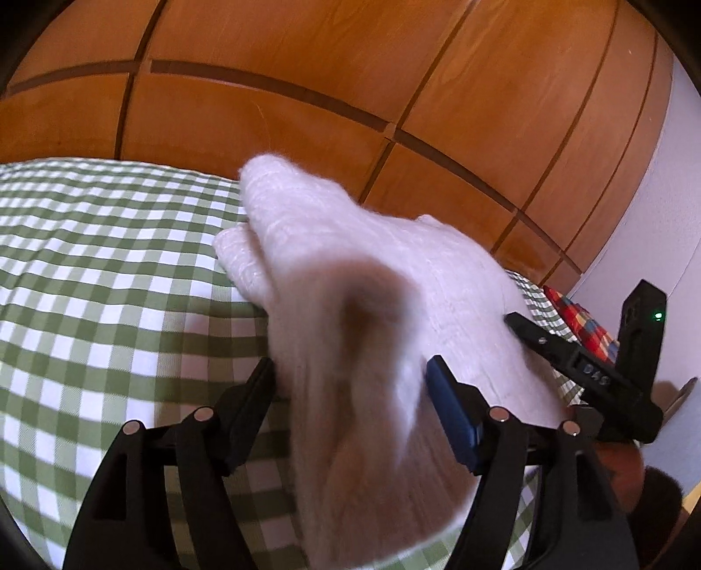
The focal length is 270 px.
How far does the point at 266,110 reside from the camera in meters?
0.279

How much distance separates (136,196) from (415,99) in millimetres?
375

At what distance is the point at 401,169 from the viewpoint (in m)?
0.390

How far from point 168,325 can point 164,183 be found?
183 millimetres

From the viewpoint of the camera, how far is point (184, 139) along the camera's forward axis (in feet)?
0.875

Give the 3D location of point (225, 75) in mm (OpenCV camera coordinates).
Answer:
(-151, -270, 227)

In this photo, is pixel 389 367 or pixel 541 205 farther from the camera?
pixel 541 205

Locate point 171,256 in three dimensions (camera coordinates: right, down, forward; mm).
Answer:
(-127, -27, 165)

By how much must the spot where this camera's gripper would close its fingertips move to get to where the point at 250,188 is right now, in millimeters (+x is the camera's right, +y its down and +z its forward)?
(-58, -98, 15)

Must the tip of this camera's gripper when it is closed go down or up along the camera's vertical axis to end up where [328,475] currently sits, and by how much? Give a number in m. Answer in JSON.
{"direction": "down", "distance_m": 0.037}

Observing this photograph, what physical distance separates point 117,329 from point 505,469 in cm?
18.1

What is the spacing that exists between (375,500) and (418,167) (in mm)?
434

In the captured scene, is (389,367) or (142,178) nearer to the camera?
(389,367)

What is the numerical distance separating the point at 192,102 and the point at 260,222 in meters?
0.275

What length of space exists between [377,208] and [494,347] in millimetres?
332

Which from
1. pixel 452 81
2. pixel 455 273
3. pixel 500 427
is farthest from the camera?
pixel 452 81

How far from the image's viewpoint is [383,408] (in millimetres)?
95

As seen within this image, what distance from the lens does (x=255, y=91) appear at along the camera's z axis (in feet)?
0.841

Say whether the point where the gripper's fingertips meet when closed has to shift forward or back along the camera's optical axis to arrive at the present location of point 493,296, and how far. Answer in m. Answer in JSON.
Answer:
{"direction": "forward", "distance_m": 0.056}

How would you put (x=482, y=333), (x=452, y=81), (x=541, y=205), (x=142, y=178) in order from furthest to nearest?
(x=541, y=205)
(x=452, y=81)
(x=142, y=178)
(x=482, y=333)

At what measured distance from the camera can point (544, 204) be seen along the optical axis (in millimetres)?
517

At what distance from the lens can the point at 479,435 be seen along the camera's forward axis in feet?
0.222

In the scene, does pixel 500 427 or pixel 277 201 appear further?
pixel 277 201

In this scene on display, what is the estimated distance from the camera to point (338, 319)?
10.5 cm

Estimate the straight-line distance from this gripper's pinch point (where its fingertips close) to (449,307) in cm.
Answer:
7.0

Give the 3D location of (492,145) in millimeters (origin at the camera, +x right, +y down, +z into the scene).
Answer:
(261, -268, 385)

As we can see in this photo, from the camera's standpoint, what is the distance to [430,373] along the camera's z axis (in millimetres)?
106
